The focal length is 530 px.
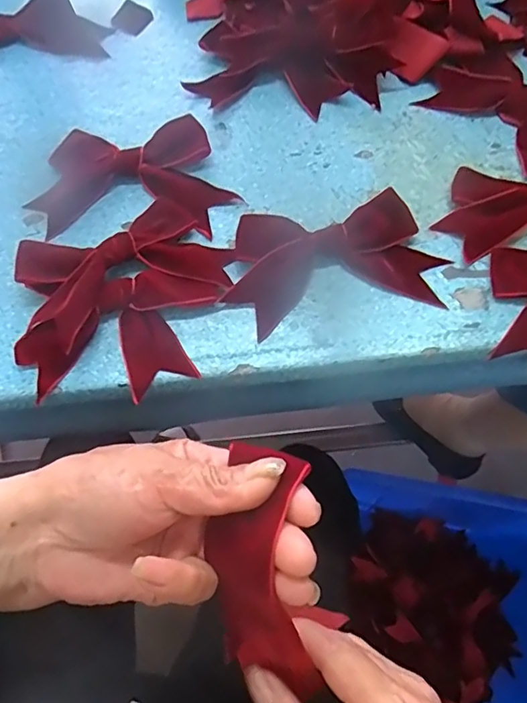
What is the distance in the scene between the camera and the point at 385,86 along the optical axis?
0.432 m

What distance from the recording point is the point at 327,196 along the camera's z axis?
39.1 centimetres

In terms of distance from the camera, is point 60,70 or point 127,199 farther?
point 60,70

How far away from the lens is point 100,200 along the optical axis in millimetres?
385

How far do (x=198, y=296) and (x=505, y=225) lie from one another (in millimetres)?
216

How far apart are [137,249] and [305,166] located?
5.73 inches

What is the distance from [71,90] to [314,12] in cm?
21.0

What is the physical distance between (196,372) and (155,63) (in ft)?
0.940

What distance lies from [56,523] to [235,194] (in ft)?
0.863

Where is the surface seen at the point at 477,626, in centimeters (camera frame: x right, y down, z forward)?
(35.0, 45.0, 86.2)

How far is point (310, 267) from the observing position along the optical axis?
14.13 inches

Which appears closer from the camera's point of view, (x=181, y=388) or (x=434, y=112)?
(x=181, y=388)

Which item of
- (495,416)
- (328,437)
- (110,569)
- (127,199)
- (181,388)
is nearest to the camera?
(110,569)

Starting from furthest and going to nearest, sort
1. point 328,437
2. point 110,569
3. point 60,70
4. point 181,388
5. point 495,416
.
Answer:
1. point 328,437
2. point 495,416
3. point 60,70
4. point 181,388
5. point 110,569

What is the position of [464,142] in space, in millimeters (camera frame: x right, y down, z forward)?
(157, -163, 410)

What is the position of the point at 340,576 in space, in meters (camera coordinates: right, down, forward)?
(0.130, 0.378, 0.886)

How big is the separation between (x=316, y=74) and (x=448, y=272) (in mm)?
202

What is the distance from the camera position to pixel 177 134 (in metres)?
0.395

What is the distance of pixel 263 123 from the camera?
422 mm

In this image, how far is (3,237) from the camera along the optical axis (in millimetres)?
376

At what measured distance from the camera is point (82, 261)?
349mm

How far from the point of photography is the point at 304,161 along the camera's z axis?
1.322ft
